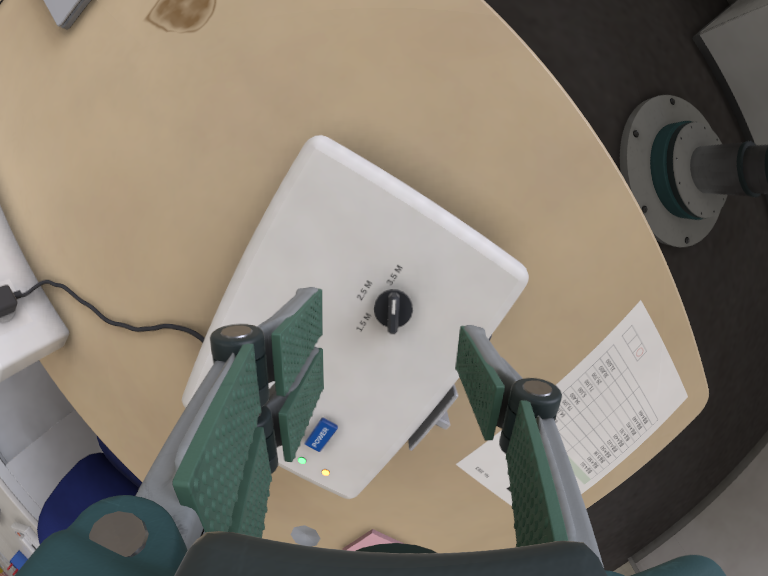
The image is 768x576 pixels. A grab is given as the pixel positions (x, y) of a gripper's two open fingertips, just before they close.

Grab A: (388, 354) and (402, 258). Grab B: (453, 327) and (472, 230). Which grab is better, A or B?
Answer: A

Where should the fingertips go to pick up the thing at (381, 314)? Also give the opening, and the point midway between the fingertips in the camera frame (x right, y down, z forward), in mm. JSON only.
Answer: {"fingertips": [[359, 309], [427, 308]], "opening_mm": 48, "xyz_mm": [7, 15, 255]}

